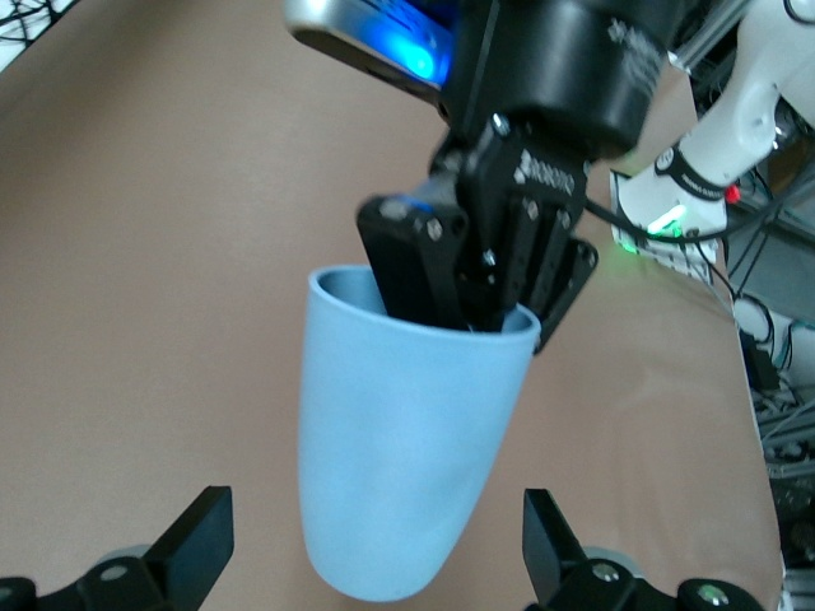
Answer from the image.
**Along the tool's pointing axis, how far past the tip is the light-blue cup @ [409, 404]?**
15 millimetres along the approach axis.

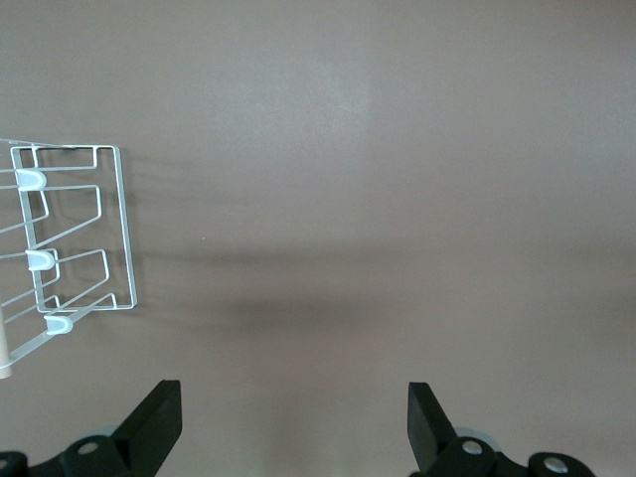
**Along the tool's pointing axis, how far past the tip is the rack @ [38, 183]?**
225 millimetres along the approach axis.

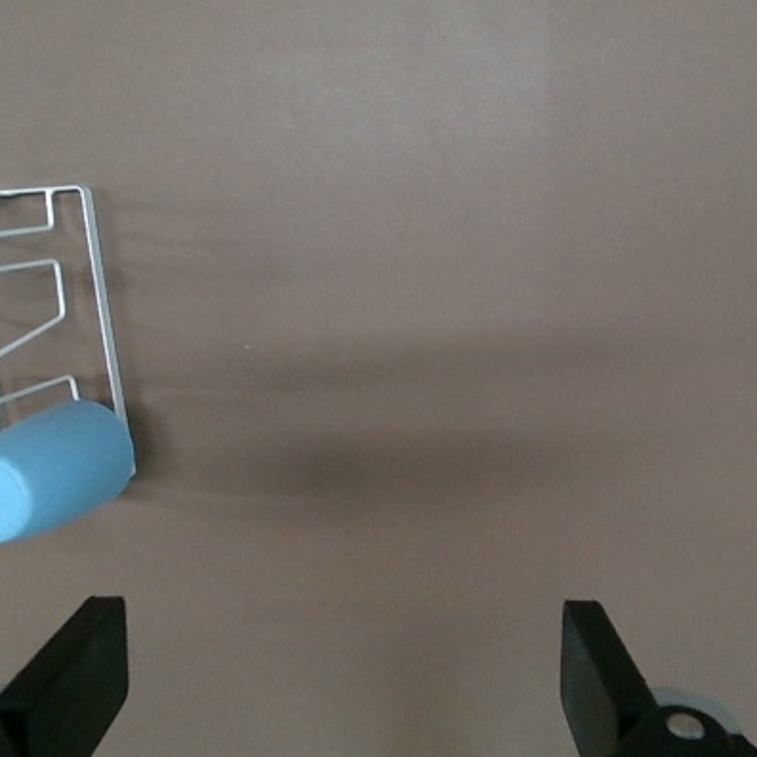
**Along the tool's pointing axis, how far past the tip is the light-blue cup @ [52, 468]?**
274 millimetres along the approach axis.

